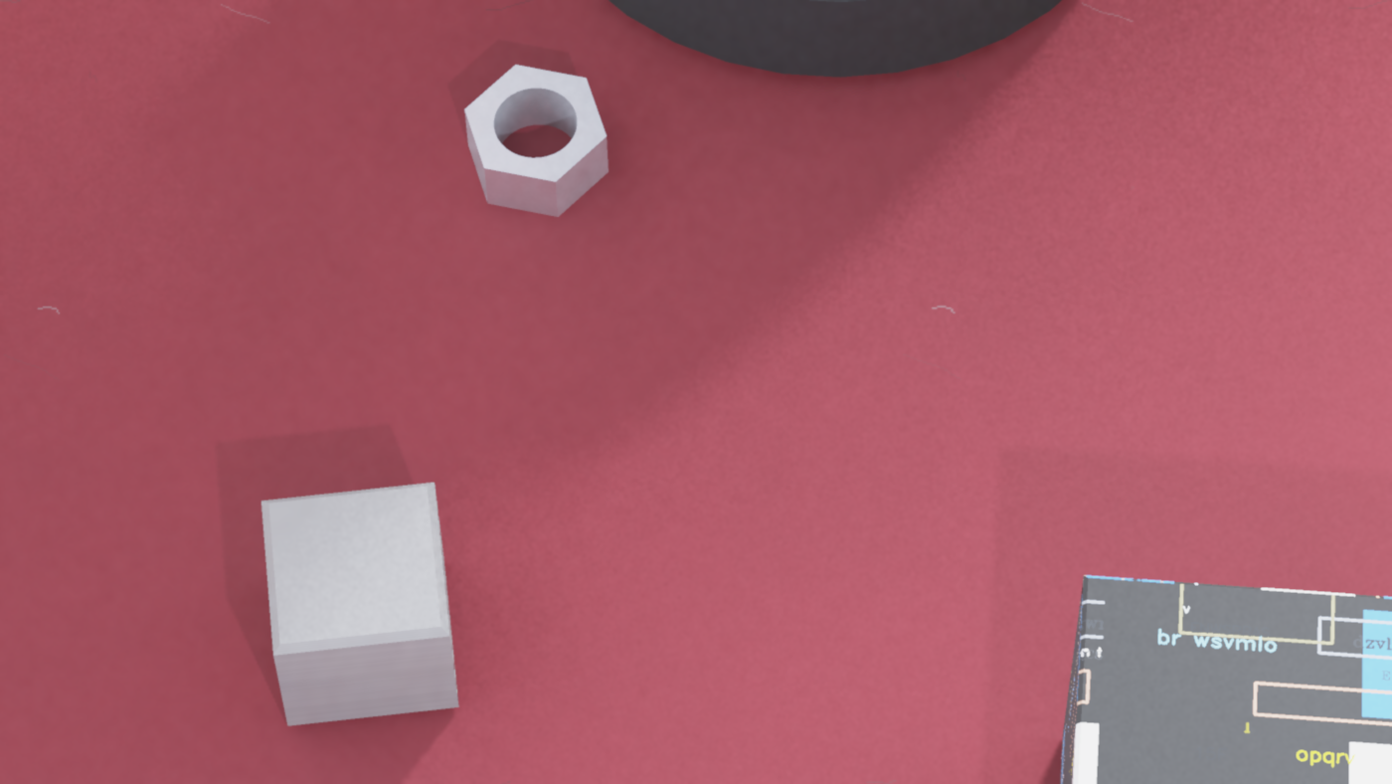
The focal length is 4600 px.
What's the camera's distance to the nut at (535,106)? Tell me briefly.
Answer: 94.1 cm.
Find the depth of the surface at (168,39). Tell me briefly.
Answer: About 95.9 cm from the camera.
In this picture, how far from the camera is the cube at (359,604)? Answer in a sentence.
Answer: The cube at (359,604) sits about 85.5 cm away.
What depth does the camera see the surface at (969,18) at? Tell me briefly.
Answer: Roughly 93.9 cm.
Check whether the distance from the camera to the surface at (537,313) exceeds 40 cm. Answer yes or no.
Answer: Yes.
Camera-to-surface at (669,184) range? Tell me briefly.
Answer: About 93.9 cm from the camera.
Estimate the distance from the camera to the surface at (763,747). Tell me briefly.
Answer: Approximately 87.6 cm.
